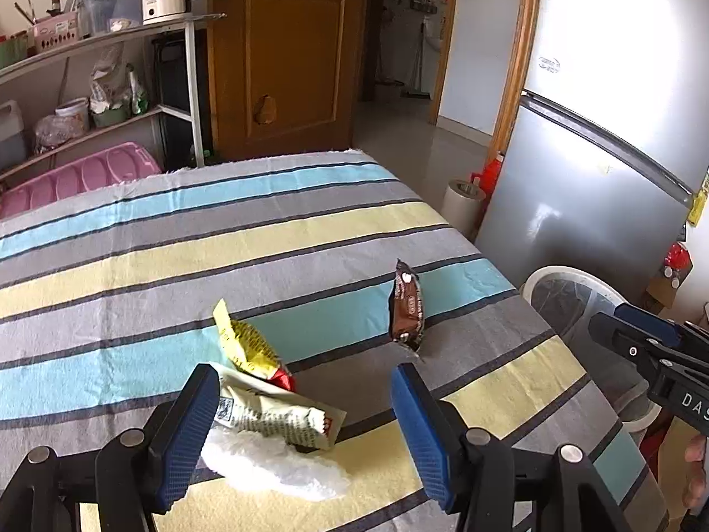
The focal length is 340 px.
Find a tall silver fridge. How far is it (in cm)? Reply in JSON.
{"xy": [575, 160], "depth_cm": 53.7}
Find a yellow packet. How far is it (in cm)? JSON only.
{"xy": [245, 346], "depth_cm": 18.1}
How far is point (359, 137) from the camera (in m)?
1.967
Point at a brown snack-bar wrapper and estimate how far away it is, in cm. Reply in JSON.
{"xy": [405, 301], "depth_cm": 23.4}
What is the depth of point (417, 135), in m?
2.126
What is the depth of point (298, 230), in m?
0.313
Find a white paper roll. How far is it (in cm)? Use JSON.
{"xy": [461, 205], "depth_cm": 96.7}
